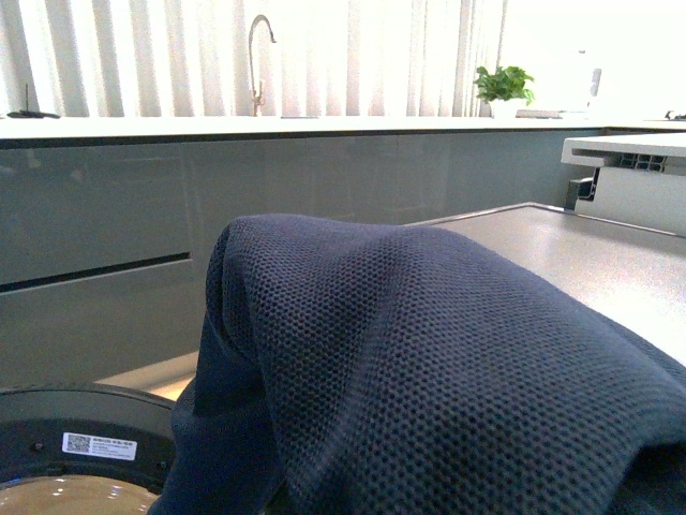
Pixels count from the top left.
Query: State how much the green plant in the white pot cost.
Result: Can't tell its price from a photo.
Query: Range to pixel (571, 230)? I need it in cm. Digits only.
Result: 61.2
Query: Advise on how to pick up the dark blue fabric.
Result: Pinch a raised fold of the fabric firmly and lift it slowly so it doesn't snag or slip.
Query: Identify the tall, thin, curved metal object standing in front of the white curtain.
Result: It looks like a kitchen faucet with a tall curved neck.
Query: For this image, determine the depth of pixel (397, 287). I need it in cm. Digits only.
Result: 6.8
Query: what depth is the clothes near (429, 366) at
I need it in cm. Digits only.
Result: 6.0
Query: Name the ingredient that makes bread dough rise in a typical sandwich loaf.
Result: Yeast.
